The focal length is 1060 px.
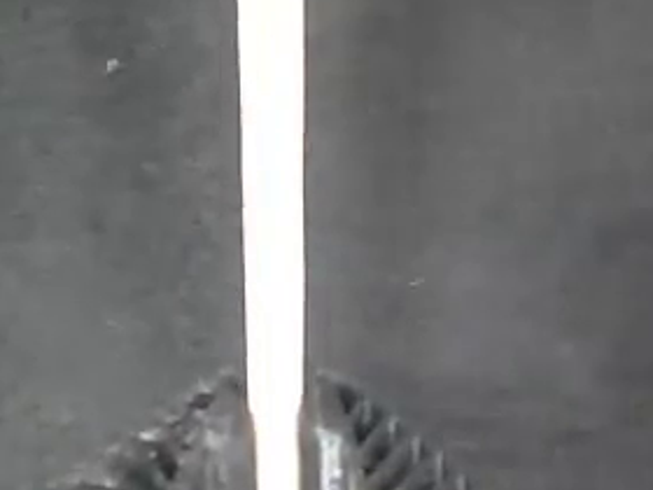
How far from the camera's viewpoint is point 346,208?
0.481 feet

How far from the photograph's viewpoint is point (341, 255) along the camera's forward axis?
148mm

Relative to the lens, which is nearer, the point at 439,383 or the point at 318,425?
the point at 318,425

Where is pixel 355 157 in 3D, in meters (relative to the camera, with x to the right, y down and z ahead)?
(0.004, -0.012, 0.145)

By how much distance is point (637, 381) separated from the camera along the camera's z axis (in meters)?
0.16

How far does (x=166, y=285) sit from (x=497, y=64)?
0.06 meters

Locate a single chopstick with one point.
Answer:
(269,73)

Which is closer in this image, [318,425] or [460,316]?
[318,425]

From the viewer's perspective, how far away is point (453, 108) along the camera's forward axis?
145mm

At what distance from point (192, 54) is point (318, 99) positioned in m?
0.02

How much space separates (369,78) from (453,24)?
0.044 feet

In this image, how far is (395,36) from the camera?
142 mm

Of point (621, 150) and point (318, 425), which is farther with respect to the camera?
point (621, 150)

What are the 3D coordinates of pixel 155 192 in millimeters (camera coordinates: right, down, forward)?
(-23, -7, 143)

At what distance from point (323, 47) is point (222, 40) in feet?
0.04

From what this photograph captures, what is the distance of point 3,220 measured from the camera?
141 mm

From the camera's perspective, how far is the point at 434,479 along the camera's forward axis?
11.1 cm

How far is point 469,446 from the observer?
0.522 feet
